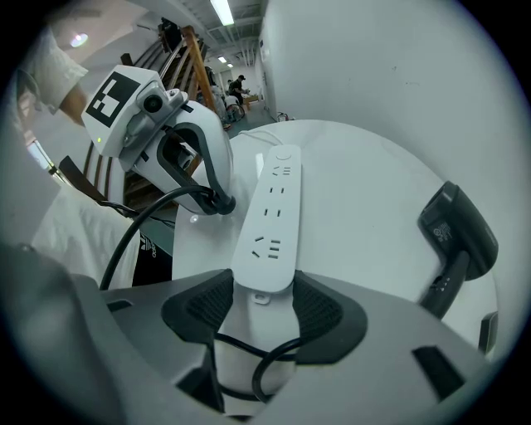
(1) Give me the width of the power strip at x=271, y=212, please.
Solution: 0.048 m
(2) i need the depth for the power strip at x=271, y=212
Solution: 0.114 m
